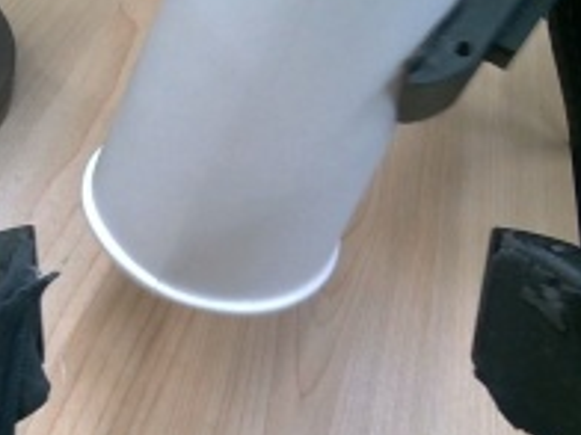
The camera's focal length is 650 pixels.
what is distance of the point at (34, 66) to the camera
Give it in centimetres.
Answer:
~26.0 cm
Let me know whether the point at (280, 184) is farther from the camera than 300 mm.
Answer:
no
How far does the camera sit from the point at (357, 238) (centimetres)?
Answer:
~28.3 cm
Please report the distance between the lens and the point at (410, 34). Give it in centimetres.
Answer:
~13.0 cm
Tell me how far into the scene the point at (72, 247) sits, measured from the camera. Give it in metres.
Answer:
~0.219 m
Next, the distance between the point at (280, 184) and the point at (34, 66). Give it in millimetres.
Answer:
~166 mm
